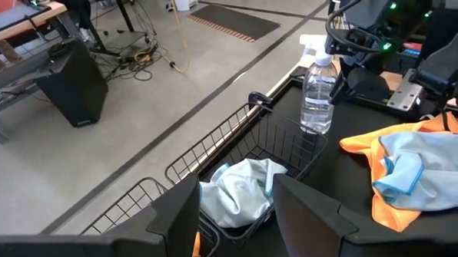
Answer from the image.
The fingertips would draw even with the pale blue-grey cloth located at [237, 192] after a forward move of 0.355m.
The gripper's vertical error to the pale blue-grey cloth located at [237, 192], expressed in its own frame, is 0.224m down.
